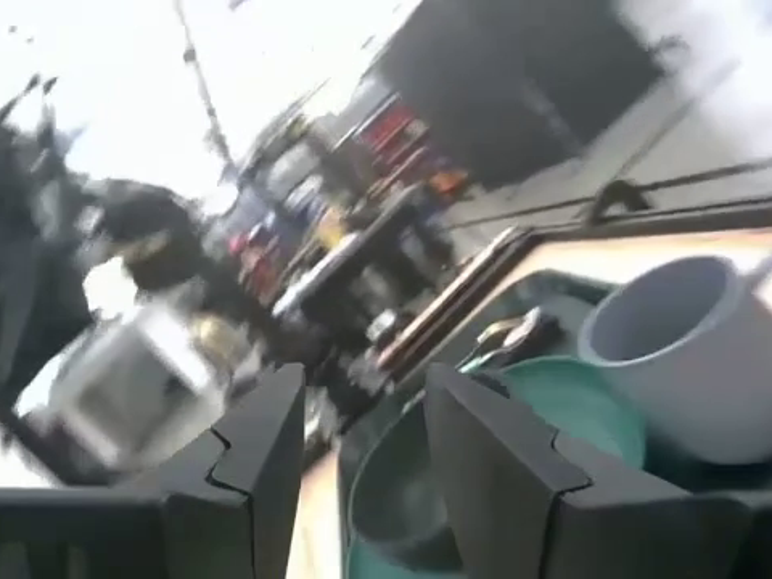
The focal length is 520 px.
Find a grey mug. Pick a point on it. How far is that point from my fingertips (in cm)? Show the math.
Where the fingertips would meet: pixel (366, 381), depth ≈ 10.9 cm
Grey mug: pixel (692, 362), depth ≈ 25.7 cm
Ahead = object depth − fingertip depth = 25.7 − 10.9 = 14.8 cm
Right of the fingertips ≈ 17.7 cm
Down from the fingertips ≈ 1.6 cm
Total distance = √(ahead² + right² + down²) = √(14.8² + 17.7² + 1.6²) = 23.1 cm
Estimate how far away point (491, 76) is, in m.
3.917
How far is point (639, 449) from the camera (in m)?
0.315
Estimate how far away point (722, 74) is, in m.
3.366
